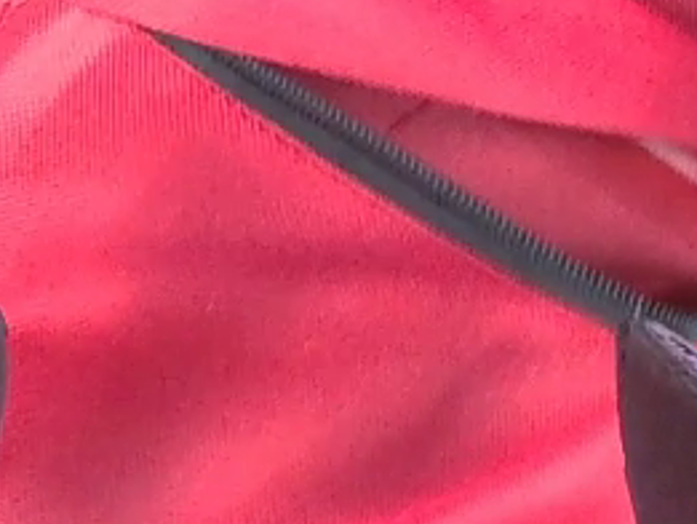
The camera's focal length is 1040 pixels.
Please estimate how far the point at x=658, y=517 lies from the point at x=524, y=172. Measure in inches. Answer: ~3.7 inches.
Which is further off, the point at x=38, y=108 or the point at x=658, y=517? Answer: The point at x=38, y=108.
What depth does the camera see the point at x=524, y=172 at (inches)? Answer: ~8.2 inches.
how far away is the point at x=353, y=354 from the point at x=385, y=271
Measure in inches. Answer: ~0.7 inches.
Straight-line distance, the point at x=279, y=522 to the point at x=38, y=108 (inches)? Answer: ~3.6 inches.
